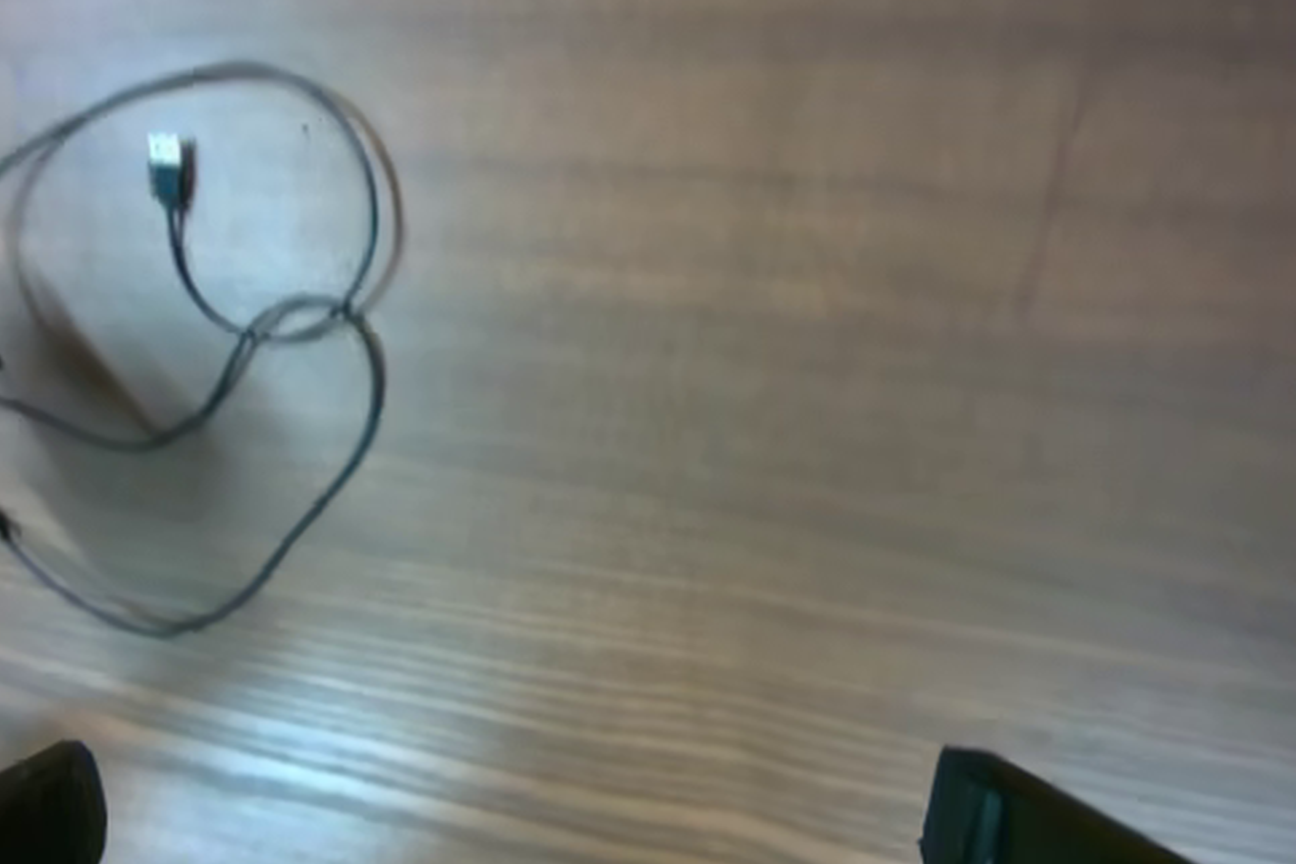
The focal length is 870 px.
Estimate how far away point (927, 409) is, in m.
0.347
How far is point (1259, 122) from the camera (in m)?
0.307
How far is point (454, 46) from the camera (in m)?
0.379
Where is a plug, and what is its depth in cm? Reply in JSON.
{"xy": [170, 148], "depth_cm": 42.0}
